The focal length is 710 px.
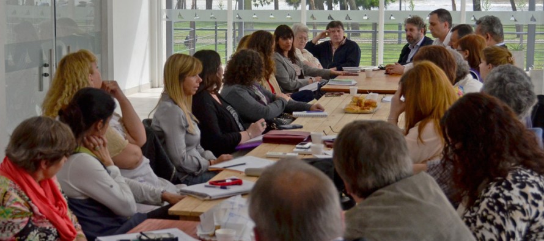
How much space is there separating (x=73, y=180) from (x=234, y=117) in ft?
7.08

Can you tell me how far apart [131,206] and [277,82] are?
162 inches

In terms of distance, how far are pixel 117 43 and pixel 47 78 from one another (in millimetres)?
4577

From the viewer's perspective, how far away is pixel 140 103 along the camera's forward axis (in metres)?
11.0

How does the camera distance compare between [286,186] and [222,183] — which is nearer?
[286,186]

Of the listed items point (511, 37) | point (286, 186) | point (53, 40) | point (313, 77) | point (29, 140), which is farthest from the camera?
point (511, 37)

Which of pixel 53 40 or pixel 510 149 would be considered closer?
pixel 510 149

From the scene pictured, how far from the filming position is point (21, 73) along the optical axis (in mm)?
6141

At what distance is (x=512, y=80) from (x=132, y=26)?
28.2 feet

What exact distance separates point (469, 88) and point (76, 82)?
2.88 meters

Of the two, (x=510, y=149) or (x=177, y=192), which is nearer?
(x=510, y=149)

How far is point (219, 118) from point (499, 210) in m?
2.90

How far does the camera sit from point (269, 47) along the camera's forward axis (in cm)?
671

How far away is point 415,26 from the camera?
29.9ft

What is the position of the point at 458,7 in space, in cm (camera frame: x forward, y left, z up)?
(1184, -310, 188)

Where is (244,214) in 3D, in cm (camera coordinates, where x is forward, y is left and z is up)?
(285, 11, -38)

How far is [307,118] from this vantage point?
5633 millimetres

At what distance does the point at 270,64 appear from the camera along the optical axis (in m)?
6.82

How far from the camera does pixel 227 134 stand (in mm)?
5062

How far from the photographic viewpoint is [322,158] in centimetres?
362

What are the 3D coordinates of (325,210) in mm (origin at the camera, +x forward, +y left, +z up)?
(1562, -117, -197)

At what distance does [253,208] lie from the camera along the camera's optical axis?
1.61 meters

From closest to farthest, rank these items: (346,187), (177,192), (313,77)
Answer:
(346,187) → (177,192) → (313,77)
